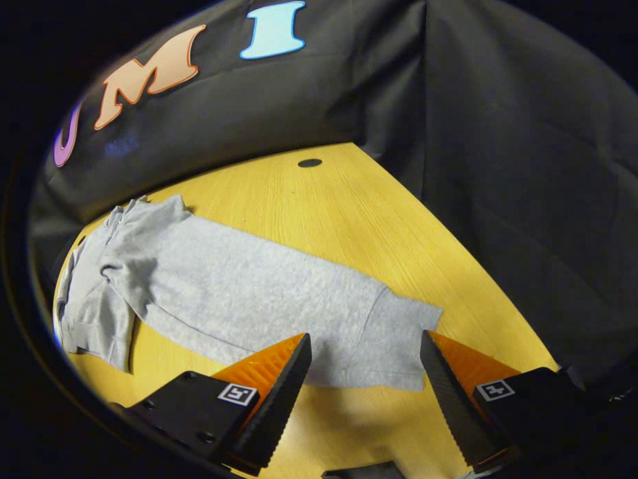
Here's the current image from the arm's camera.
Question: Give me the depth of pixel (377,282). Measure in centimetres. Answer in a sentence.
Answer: I'd estimate 21.7 centimetres.

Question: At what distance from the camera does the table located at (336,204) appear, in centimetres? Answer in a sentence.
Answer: It's about 36.3 centimetres away.

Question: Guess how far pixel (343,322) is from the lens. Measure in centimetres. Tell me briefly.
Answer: Depth: 19.0 centimetres.

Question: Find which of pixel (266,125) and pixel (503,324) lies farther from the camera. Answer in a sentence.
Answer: Pixel (266,125) lies farther out.

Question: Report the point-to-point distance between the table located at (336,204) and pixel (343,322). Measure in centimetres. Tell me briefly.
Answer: Roughly 23.0 centimetres in a straight line.

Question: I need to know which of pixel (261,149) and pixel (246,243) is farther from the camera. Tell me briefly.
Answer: Pixel (261,149).

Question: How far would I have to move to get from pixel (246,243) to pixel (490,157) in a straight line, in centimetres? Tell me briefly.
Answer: About 65.1 centimetres apart.

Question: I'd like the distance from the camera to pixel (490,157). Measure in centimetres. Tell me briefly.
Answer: 44.9 centimetres from the camera.

